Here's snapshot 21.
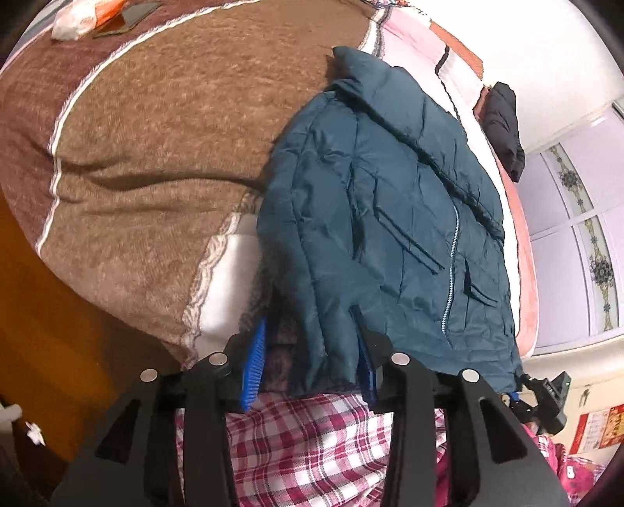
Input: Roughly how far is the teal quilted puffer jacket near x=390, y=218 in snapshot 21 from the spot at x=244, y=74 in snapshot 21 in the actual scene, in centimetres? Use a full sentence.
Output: The 3D distance between the teal quilted puffer jacket near x=390, y=218 in snapshot 21 and the spot at x=244, y=74 in snapshot 21 comes to 23.8 centimetres.
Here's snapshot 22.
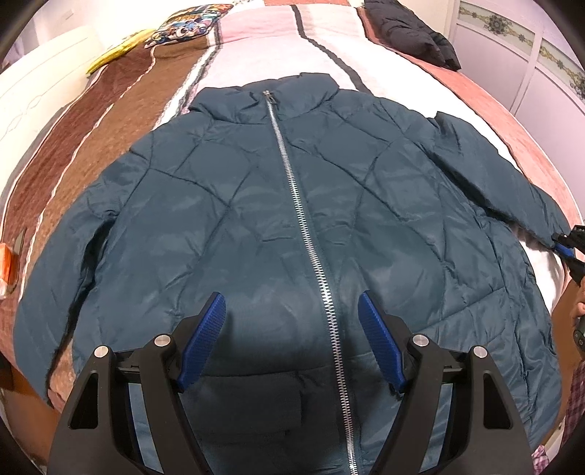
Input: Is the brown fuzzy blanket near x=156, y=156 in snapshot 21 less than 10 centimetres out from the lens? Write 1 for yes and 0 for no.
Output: 0
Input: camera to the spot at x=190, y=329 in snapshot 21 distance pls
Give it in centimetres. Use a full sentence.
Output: The camera is separated from the spot at x=190, y=329 in snapshot 21 by 13.3 centimetres.
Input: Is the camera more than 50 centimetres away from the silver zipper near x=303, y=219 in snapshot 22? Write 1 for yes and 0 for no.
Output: 0
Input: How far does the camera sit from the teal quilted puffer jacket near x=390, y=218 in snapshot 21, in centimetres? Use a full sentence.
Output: The picture puts the teal quilted puffer jacket near x=390, y=218 in snapshot 21 at a depth of 21.8 centimetres.
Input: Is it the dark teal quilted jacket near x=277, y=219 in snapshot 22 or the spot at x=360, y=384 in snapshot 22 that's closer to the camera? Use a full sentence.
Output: Depth-wise, of the dark teal quilted jacket near x=277, y=219 in snapshot 22 and the spot at x=360, y=384 in snapshot 22, the nearer is the spot at x=360, y=384 in snapshot 22.
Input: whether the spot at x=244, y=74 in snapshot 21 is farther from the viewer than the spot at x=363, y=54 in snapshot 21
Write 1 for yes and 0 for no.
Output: 0
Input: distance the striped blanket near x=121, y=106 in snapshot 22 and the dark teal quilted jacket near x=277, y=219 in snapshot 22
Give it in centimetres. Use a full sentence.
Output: In the real scene, the striped blanket near x=121, y=106 in snapshot 22 and the dark teal quilted jacket near x=277, y=219 in snapshot 22 are separated by 63.5 centimetres, point to point.
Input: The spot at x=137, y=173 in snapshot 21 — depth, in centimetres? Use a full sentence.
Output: Looking through the camera, the spot at x=137, y=173 in snapshot 21 is about 16.2 centimetres away.
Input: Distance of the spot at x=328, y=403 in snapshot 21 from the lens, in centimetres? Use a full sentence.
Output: The spot at x=328, y=403 in snapshot 21 is at a depth of 11.0 centimetres.
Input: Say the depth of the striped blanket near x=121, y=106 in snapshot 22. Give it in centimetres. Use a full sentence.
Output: The picture puts the striped blanket near x=121, y=106 in snapshot 22 at a depth of 42.3 centimetres.
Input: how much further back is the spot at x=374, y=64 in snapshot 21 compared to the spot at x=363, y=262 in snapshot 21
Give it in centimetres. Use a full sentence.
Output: Relative to the camera, the spot at x=374, y=64 in snapshot 21 is deeper than the spot at x=363, y=262 in snapshot 21 by 7.6 centimetres.
